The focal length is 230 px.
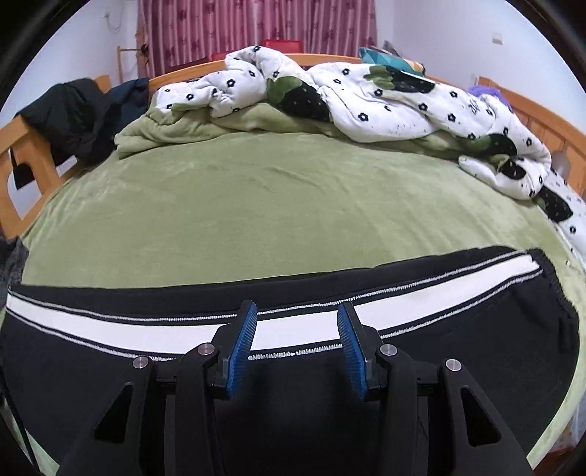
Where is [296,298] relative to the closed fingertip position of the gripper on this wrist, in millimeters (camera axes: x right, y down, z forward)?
(-2, 8, 77)

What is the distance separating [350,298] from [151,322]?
0.20 meters

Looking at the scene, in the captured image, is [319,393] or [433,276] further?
[433,276]

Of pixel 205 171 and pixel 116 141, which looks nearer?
pixel 205 171

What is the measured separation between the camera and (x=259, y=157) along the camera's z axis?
1.491ft

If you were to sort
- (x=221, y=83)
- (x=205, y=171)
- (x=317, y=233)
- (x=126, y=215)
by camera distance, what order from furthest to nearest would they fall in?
(x=221, y=83) > (x=205, y=171) > (x=126, y=215) > (x=317, y=233)

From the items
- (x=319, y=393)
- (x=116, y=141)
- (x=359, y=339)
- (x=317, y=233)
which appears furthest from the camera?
(x=116, y=141)

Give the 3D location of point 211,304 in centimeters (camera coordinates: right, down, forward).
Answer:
(-8.1, 5.1, 20.0)

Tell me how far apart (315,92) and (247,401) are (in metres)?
0.66

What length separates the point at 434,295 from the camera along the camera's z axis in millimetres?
192

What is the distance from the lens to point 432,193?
0.38 meters

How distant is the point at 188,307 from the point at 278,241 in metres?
0.13

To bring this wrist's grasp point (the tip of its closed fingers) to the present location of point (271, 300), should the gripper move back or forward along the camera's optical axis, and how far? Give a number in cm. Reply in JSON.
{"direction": "forward", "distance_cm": 7.7}

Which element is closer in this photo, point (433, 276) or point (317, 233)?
point (433, 276)

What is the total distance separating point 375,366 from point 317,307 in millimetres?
127

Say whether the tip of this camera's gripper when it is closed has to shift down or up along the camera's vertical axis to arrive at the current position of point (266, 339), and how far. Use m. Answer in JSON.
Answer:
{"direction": "down", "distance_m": 0.038}

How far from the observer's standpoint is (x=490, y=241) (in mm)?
280

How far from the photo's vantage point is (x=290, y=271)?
0.25 m

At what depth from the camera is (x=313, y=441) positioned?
117 mm

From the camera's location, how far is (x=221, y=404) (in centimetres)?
13.6

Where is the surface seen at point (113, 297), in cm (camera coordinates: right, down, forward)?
(-21.7, 5.6, 19.7)

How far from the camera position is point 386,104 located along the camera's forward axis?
1.612 feet

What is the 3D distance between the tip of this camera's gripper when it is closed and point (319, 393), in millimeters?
72

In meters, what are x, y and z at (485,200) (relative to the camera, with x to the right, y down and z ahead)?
(0.435, -0.116, 0.378)

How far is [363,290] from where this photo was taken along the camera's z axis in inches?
7.83

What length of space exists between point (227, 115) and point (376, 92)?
0.43 meters

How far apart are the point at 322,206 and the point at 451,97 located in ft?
1.83
